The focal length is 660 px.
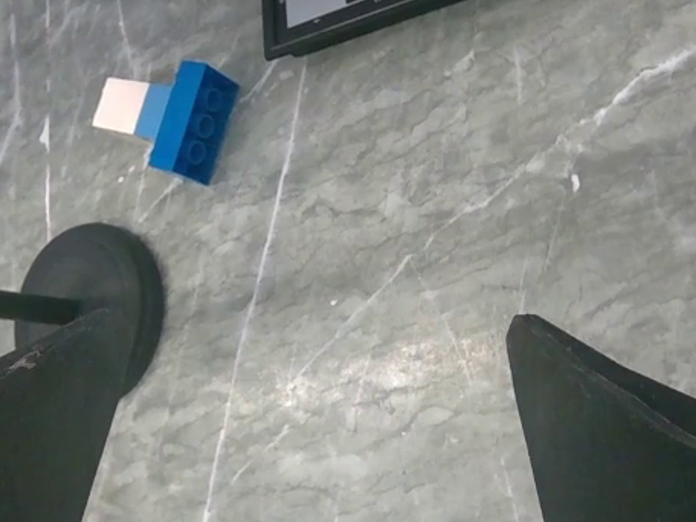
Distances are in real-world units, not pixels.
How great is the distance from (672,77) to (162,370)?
0.988ft

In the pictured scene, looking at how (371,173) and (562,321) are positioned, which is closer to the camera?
(562,321)

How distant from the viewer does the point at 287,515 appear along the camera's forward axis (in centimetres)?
33.0

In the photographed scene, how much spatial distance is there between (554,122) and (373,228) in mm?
100

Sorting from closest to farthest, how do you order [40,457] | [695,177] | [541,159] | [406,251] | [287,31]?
[40,457] → [695,177] → [541,159] → [406,251] → [287,31]

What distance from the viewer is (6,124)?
491 mm

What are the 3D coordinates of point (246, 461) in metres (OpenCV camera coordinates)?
(-0.053, 0.104, 0.346)

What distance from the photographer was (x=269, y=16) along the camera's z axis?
36.3 cm

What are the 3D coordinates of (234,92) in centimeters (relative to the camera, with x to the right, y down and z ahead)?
(-6.8, -10.0, 38.9)

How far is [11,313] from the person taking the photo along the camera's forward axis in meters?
0.354

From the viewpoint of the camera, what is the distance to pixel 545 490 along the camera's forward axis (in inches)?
4.84

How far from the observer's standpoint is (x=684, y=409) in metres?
0.089

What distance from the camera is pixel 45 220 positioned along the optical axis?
453 mm

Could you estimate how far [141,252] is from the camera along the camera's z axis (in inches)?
15.51

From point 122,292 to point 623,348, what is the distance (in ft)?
0.877

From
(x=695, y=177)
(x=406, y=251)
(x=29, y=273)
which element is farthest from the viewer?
(x=29, y=273)

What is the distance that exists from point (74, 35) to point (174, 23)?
0.320 ft

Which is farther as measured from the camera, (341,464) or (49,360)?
(341,464)

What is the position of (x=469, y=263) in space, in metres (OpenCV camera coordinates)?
(0.056, 0.001, 0.309)

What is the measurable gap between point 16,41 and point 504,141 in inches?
15.79

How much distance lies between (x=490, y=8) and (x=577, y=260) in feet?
0.438

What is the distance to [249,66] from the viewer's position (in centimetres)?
39.0

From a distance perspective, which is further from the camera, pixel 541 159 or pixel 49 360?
pixel 541 159
